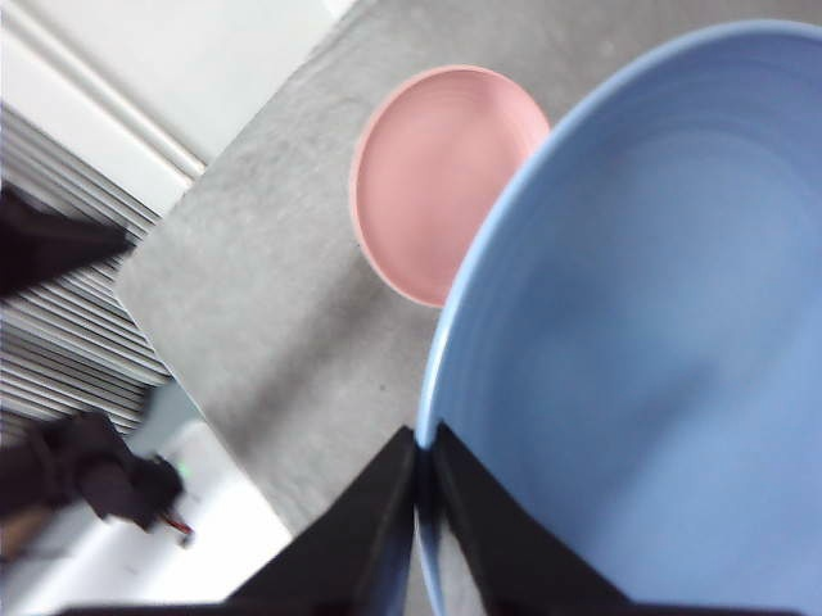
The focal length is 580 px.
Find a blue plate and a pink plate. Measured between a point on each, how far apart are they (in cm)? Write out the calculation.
Blue plate: at (626, 359), depth ≈ 16.5 cm
Pink plate: at (450, 137), depth ≈ 49.7 cm
Difference across the image ≈ 16.3 cm
Depth difference = 49.7 − 16.5 = 33.2 cm
Total distance = √(difference across the image² + depth difference²) = √(16.3² + 33.2²) = 37.0 cm
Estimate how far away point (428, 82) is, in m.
0.457
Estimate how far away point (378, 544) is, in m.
0.078
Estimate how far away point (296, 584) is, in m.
0.069
